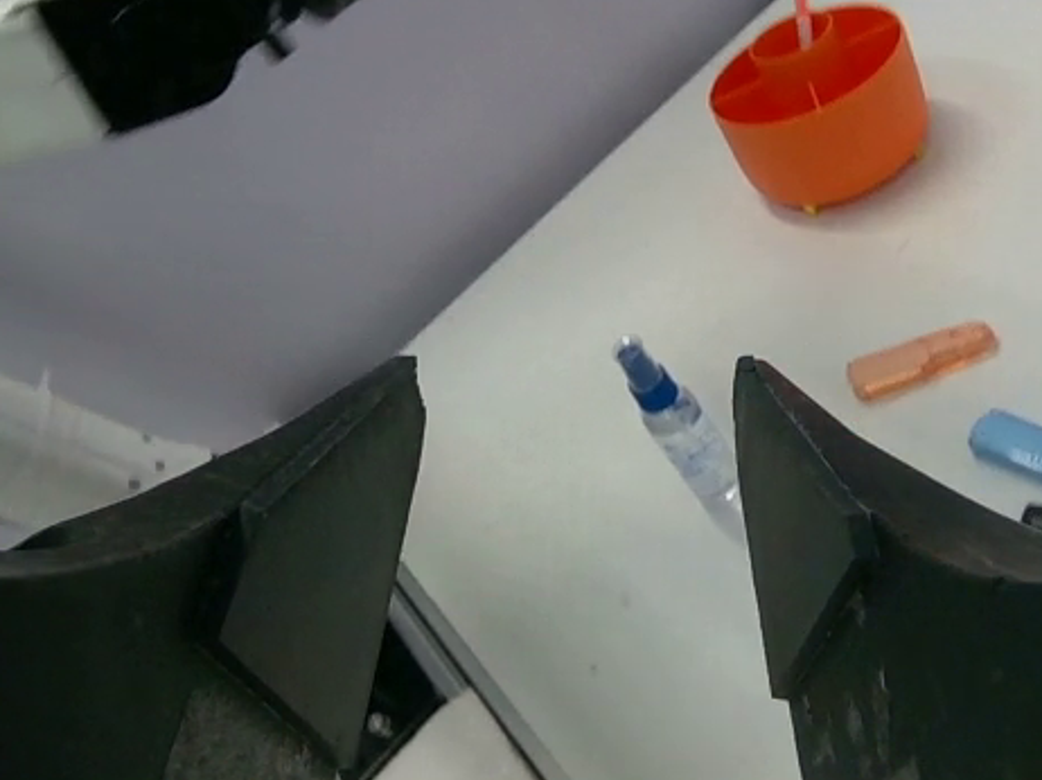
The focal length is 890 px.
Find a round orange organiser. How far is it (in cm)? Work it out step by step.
Pixel: (822, 125)
Edge pixels: (729, 145), (917, 70)
Size in pixels = sqrt((917 - 729)^2 + (145 - 70)^2) = 202 px
True size ≈ 14.0 cm
Distance = focal length * true size / size in pixels = 890 * 14.0 / 202 = 61.7 cm
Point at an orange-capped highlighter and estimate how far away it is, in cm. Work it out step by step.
Pixel: (952, 350)
Edge pixels: (850, 384), (996, 336)
Size in pixels = sqrt((996 - 850)^2 + (384 - 336)^2) = 154 px
True size ≈ 8.6 cm
Distance = focal length * true size / size in pixels = 890 * 8.6 / 154 = 49.7 cm
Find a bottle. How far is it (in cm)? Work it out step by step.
Pixel: (675, 420)
Edge pixels: (665, 455), (710, 421)
Size in pixels = sqrt((710 - 665)^2 + (455 - 421)^2) = 56 px
True size ≈ 3.1 cm
Distance = focal length * true size / size in pixels = 890 * 3.1 / 56 = 49.3 cm
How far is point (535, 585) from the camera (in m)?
0.539
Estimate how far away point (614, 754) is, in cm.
43.6
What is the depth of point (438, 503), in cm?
63.7
